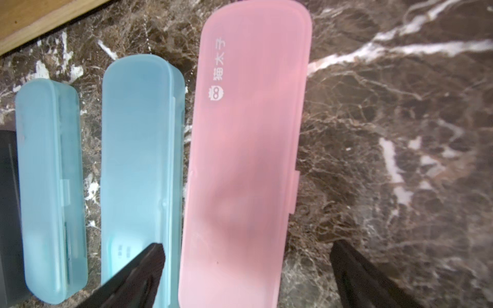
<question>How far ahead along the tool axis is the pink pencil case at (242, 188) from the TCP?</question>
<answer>About 3.0 cm.</answer>
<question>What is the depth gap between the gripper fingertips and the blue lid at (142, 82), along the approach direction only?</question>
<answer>About 8.3 cm.</answer>
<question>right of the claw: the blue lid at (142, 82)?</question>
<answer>No.</answer>
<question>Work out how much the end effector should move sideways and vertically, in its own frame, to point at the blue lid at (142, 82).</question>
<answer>8.2 cm left / 7.4 cm up.</answer>
